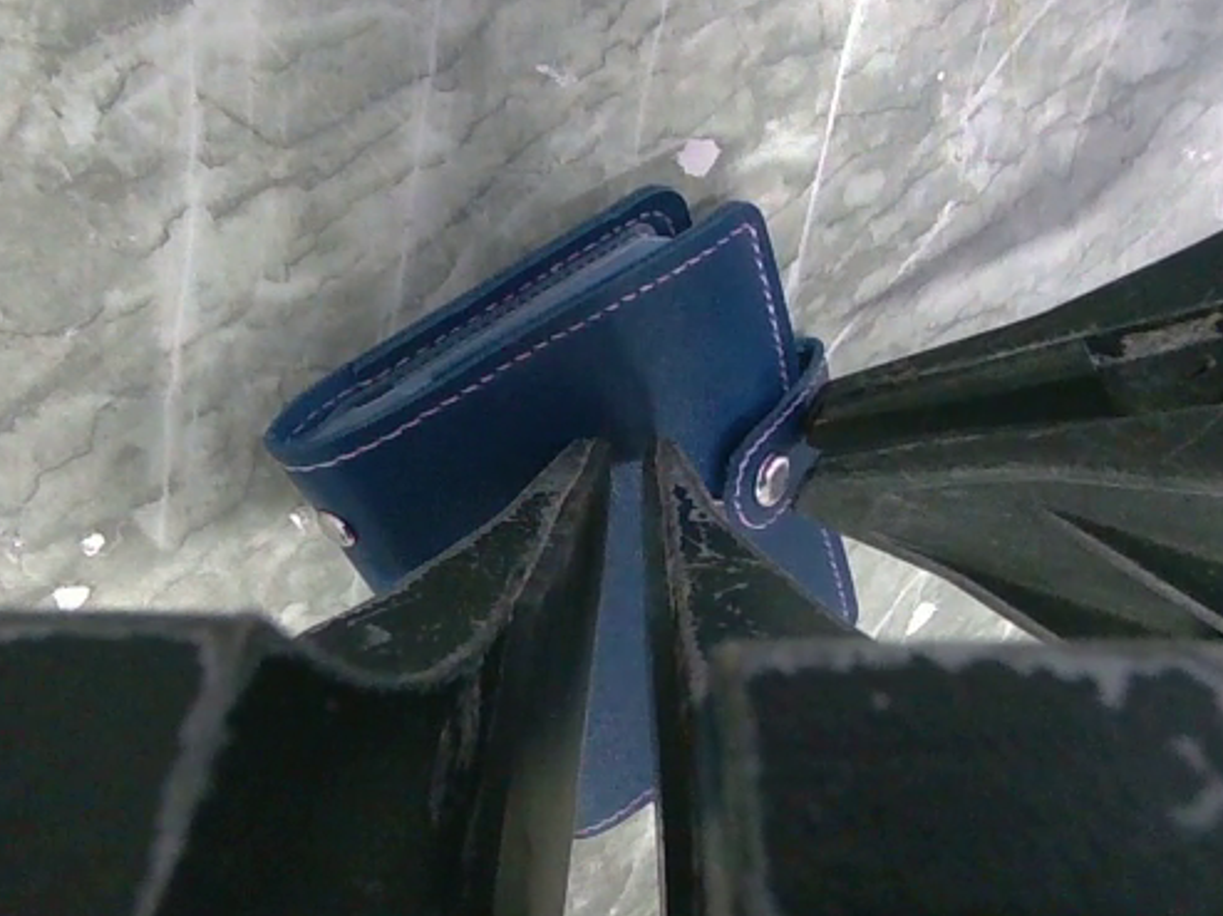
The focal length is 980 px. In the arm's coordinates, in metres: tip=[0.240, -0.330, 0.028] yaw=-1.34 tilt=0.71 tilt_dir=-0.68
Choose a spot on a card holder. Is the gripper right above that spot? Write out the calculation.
Card holder: pixel (641, 331)
Spot straight below the gripper: (589, 397)
Error right in the picture ≈ -0.001 m
Error up in the picture ≈ 0.020 m
Picture right, in the arm's axes = (cos(yaw), sin(yaw)) = (cos(-1.34), sin(-1.34)) = (0.229, -0.973)
Picture up, in the arm's axes = (-sin(yaw), cos(yaw)) = (0.973, 0.229)
Move = error right · picture right + error up · picture up = -0.001 · (0.229, -0.973) + 0.020 · (0.973, 0.229) = (0.019, 0.006) m
New position = tip + move = (0.240, -0.330) + (0.019, 0.006) = (0.259, -0.324) m
Length of the move = √(0.019² + 0.006²) = 0.01992 m
Lined up (within 0.02 m)? 0.01992 < 0.02, so yes
